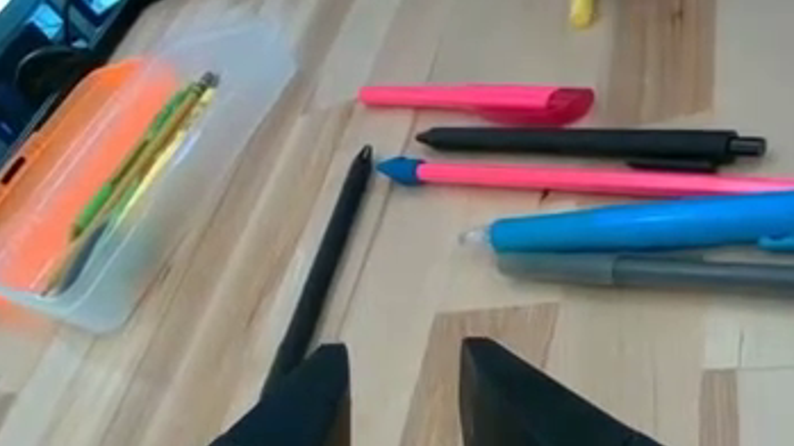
Sharing only one half of the picture, right or left, which half would mostly show the black pen at pixel (649, 149)?
(1) right
(2) left
(1)
Measuring the gap starting at the gripper and ending at the pink pencil at pixel (569, 180), which direction would the ruler point, from the camera's view, right or left?
(1) right
(2) left
(1)
If the camera panned right, would the pink pencil at pixel (569, 180)'s distance from the centre of the view grow?
(1) no
(2) yes
(1)
